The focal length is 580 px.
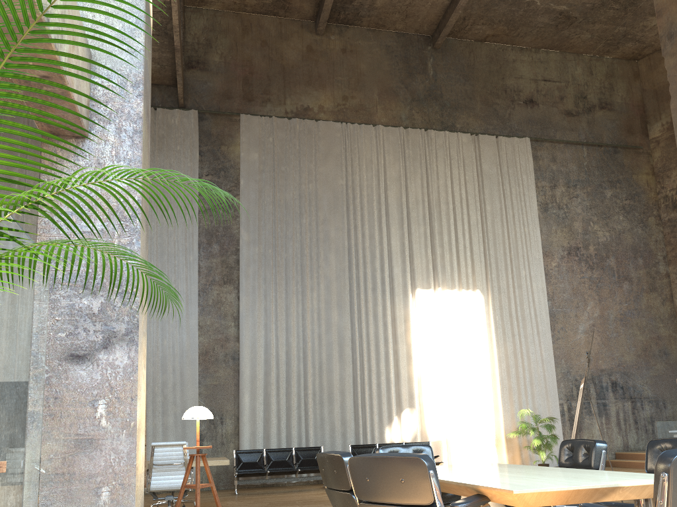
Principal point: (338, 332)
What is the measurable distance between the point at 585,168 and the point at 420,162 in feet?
16.1

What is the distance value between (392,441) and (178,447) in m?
6.75

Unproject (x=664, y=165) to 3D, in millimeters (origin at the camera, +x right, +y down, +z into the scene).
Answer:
(9158, -4683, 16308)

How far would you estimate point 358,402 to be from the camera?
13.1 metres

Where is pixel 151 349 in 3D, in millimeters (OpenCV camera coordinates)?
(-3992, 375, 12375)

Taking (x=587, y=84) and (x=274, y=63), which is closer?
(x=274, y=63)

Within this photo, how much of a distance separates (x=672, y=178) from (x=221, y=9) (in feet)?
42.2

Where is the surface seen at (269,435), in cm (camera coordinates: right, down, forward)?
(-149, 224, 1256)

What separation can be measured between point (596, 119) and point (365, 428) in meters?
11.1

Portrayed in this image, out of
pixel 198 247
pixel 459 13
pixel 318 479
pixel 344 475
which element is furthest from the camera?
pixel 459 13

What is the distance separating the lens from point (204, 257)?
13.2 m

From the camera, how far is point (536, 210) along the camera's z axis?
15221 millimetres

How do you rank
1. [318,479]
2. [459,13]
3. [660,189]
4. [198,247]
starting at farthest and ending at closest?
[660,189], [459,13], [198,247], [318,479]

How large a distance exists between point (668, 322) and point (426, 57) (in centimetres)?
963

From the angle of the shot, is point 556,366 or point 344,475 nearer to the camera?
point 344,475

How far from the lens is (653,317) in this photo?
614 inches

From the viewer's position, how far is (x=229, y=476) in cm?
1242

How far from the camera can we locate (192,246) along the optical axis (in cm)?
1302

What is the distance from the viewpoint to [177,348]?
12.5 m

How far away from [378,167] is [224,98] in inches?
160

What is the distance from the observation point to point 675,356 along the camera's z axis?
15.5m

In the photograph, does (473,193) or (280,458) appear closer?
(280,458)

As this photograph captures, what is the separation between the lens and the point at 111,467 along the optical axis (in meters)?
4.04
